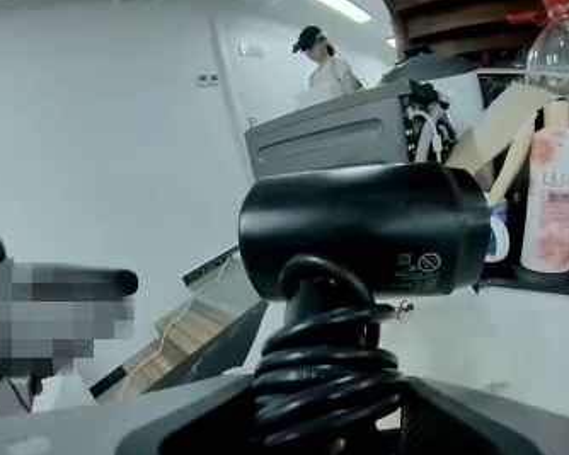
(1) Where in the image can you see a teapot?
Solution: No teapot in view.
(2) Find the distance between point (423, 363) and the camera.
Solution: Approx. 17.8 centimetres.
